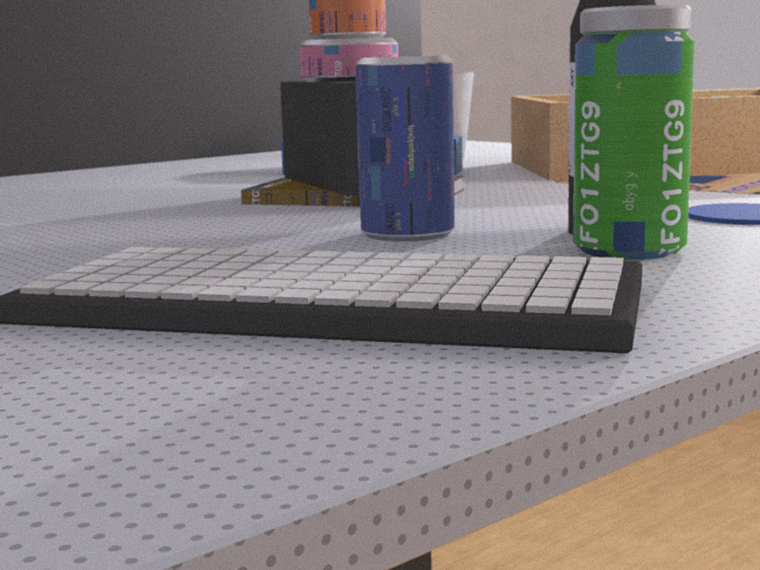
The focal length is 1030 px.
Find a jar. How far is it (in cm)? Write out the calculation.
Position in the image: (632, 131)
Edges: (575, 131), (690, 132)
Apparent span = √((690 - 575)² + (132 - 131)²) = 115 px
Physical span ≈ 6.6 cm
Depth = focal length · physical span / apparent span = 1030 · 6.6 / 115 = 59.1 cm
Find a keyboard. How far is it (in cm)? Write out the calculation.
Position in the image: (346, 297)
Edges: (43, 278), (638, 306)
Apparent span = √((638 - 43)² + (306 - 278)²) = 596 px
Physical span ≈ 29.2 cm
Depth = focal length · physical span / apparent span = 1030 · 29.2 / 596 = 50.5 cm
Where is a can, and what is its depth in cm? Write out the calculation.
Position in the image: (340, 57)
Edges: (348, 39), (349, 81)
Apparent span = √((349 - 348)² + (81 - 39)²) = 42 px
Physical span ≈ 3.4 cm
Depth = focal length · physical span / apparent span = 1030 · 3.4 / 42 = 83.4 cm
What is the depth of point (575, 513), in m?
2.21
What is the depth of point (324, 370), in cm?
41.3
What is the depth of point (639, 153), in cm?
59.5
